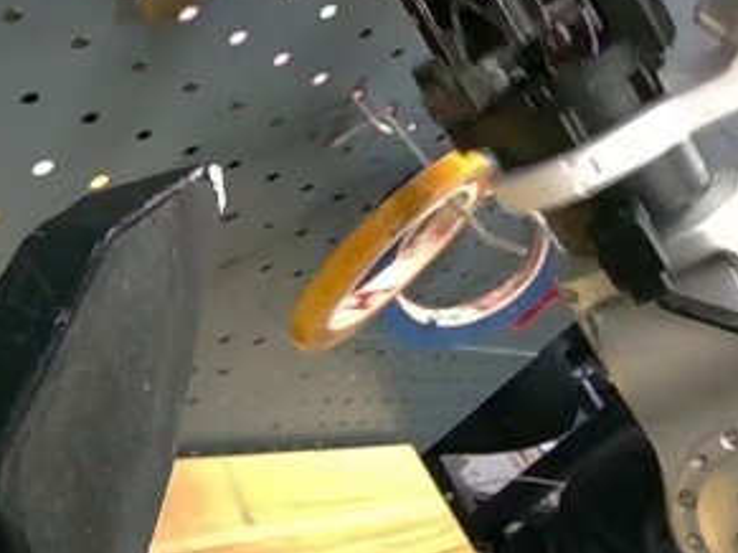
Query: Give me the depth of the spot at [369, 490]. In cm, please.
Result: Roughly 65.9 centimetres from the viewpoint.
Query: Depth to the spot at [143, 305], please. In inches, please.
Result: About 3.5 inches.
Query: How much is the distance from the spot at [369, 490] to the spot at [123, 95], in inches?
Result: It's about 15.1 inches.
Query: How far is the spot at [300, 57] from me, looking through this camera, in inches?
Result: Close to 14.6 inches.
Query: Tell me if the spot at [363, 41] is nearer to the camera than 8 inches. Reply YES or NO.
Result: NO
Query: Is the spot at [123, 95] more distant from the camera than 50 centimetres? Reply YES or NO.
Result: NO
